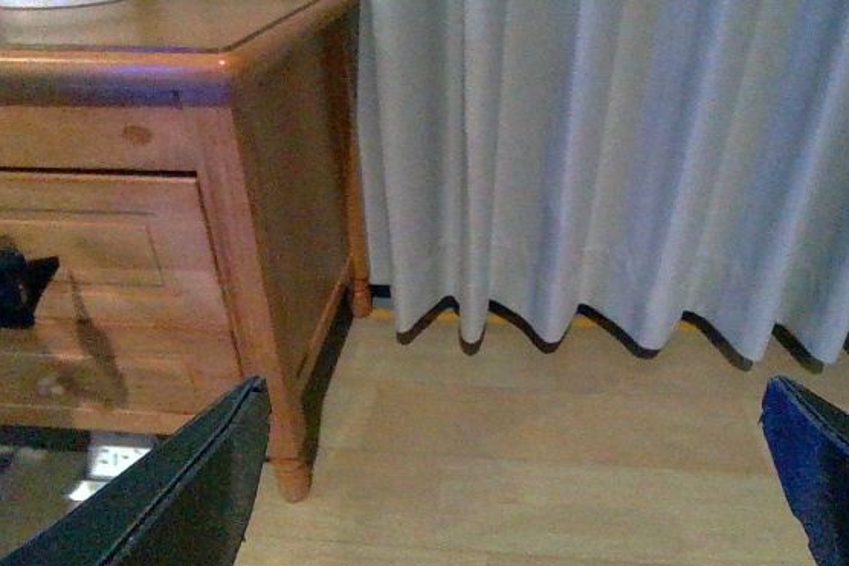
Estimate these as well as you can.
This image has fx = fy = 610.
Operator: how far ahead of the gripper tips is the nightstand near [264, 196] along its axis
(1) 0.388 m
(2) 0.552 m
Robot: (1) 0.388 m
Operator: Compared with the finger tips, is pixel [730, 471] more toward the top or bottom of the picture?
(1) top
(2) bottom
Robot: (2) bottom
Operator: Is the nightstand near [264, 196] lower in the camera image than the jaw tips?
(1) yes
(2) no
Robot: (2) no
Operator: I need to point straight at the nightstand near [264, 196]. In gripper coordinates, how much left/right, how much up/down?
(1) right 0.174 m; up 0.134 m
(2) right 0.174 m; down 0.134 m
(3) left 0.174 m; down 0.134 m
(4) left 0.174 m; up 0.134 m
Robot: (3) left 0.174 m; down 0.134 m
